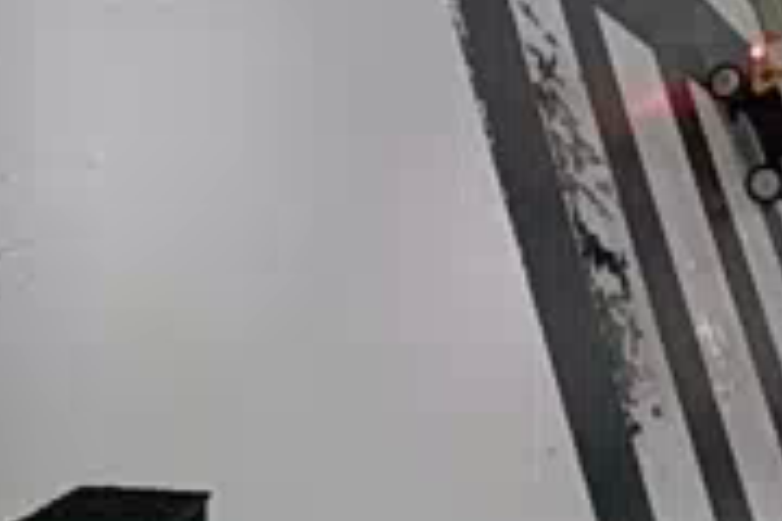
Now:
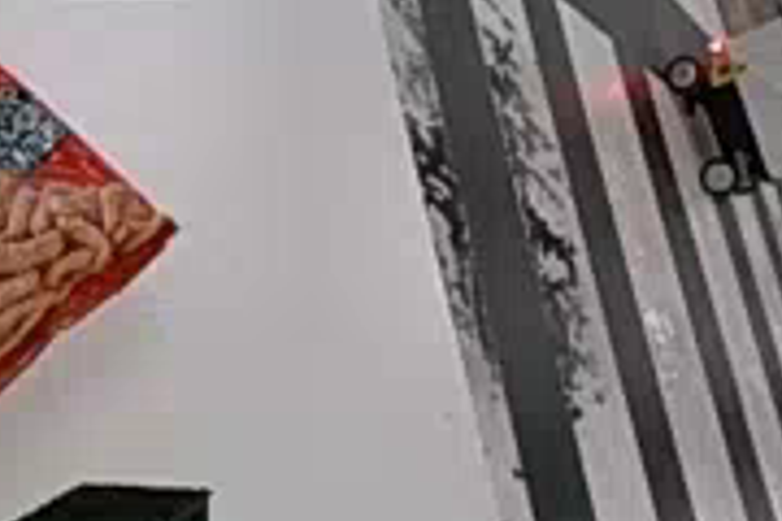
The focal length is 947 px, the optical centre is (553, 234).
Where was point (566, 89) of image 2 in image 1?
[611, 101]
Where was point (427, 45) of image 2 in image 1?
[475, 63]
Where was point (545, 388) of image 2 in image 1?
[603, 405]
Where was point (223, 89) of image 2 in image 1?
[323, 132]
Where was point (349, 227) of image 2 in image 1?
[446, 265]
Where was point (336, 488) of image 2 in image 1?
out of view
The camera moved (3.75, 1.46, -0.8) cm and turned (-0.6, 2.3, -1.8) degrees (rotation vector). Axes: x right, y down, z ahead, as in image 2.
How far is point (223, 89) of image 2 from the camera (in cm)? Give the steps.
Same point in image 1: (323, 132)
Lens distortion: small
With the camera's turn undone = (323, 132) rotated by (0.6, -2.3, 1.8) degrees = (286, 113)
Disparity in x = 286 - 223 = 63 px
Pixels from centre = 286 - 553 = -267 px
Depth = (focal length * move right - pixels from centre * move ahead) / disparity = (947 * 3.75 - (-267) * (-0.8)) / 63 = (3551.25 - 213.6) / 63 = 3337.65 / 63 = 53.0 cm
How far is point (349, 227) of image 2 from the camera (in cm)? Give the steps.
Same point in image 1: (446, 265)
Lens distortion: small
With the camera's turn undone = (446, 265) rotated by (0.6, -2.3, 1.8) degrees = (407, 251)
Disparity in x = 407 - 349 = 58 px
Pixels from centre = 407 - 553 = -146 px
Depth = (focal length * move right - pixels from centre * move ahead) / disparity = (947 * 3.75 - (-146) * (-0.8)) / 58 = (3551.25 - 116.8) / 58 = 3434.45 / 58 = 59.2 cm
